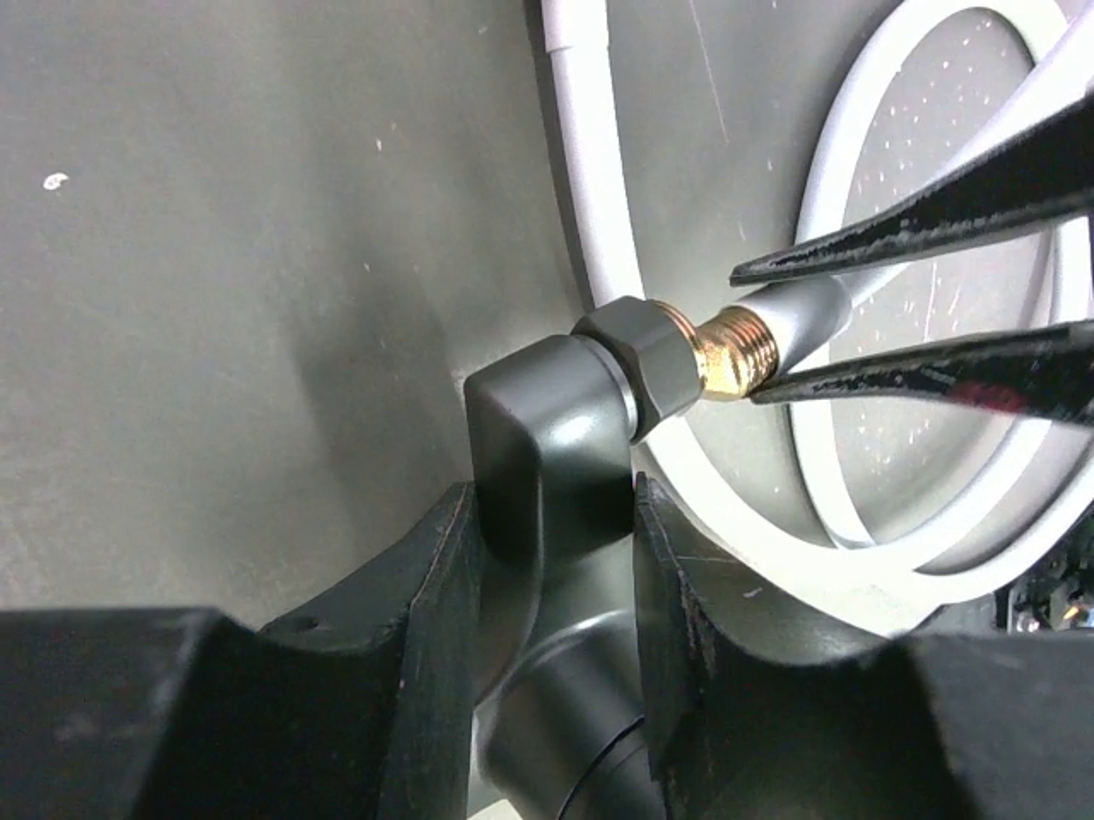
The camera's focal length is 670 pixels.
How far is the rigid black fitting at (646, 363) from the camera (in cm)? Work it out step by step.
Actual span: about 2.7 cm
Edges: (612, 302), (675, 414)
Span in pixels = sqrt((675 - 612)^2 + (414 - 302)^2) = 129 px
Distance = focal length * actual span / span in pixels = 670 * 2.7 / 129 = 14.0 cm
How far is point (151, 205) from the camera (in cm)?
13.2
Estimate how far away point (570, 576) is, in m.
0.142
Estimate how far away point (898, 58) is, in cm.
23.0
